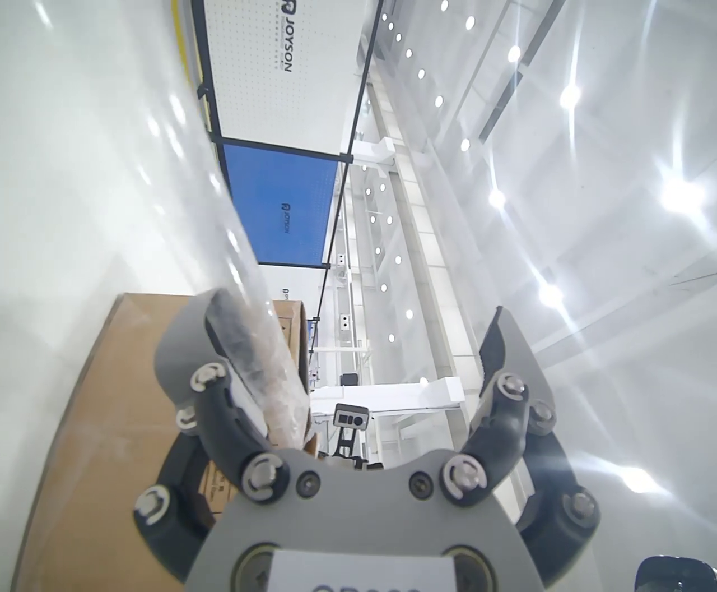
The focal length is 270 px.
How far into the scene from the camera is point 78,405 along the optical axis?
0.17m

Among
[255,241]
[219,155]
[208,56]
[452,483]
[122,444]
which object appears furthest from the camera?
[255,241]

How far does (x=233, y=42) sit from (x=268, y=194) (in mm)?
1131

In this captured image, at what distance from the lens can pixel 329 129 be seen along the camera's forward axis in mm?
2070

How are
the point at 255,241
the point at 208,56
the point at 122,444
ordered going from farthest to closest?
the point at 255,241 > the point at 208,56 > the point at 122,444

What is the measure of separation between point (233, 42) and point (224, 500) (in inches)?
92.80

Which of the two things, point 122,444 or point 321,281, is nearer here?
point 122,444

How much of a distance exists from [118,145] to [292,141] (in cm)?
224.7

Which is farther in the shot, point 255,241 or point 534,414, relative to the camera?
point 255,241

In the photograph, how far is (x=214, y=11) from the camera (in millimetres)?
1443

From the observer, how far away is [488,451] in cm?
6.5

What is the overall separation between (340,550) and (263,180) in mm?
2747

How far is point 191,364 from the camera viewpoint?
0.08 metres

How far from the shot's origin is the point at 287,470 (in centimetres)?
6.0

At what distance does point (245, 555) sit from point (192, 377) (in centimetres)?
4.7

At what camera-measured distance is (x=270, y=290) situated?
144.58 inches

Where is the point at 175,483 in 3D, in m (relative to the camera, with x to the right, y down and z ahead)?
(-0.051, 0.050, 0.068)

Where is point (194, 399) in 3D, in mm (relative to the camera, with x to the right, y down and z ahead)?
(-49, 30, 75)

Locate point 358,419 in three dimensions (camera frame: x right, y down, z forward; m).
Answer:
(-0.013, 0.232, 0.500)

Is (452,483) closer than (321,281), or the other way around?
(452,483)

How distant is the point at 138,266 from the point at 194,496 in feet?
0.91

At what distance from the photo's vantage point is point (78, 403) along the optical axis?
0.17m

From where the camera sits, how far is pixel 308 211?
105.80 inches
